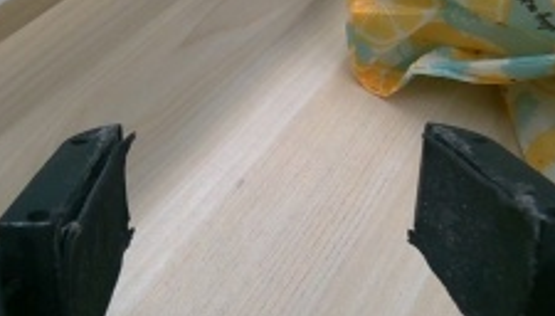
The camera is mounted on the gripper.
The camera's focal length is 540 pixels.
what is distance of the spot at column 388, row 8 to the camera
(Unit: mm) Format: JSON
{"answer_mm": 233}
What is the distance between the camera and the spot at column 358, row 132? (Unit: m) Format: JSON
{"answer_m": 0.246}
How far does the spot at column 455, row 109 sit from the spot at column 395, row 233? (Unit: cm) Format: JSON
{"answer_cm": 7.6}
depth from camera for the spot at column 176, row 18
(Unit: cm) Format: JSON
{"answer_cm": 27.5}
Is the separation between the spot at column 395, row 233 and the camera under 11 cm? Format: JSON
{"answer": false}
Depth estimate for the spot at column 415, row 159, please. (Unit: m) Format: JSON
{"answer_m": 0.242}
